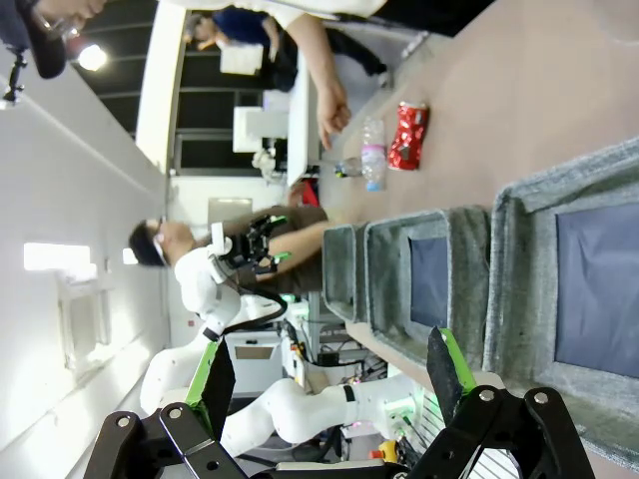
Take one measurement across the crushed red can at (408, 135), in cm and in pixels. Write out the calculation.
Actual size ≈ 5.1 cm
Edges: (395, 133), (423, 139)
Apparent size = √((423 − 395)² + (139 − 133)²) = 29 px
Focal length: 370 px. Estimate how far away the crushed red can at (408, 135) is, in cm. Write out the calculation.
Depth = focal length × actual size ÷ apparent size = 370 × 5.1 ÷ 29 = 65.1 cm
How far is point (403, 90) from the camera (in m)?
0.69
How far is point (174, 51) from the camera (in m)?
4.77
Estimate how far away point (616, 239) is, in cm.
25.2
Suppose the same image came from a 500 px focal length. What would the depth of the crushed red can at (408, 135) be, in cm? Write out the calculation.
Depth = focal length × actual size ÷ apparent size = 500 × 5.1 ÷ 29 = 87.9 cm
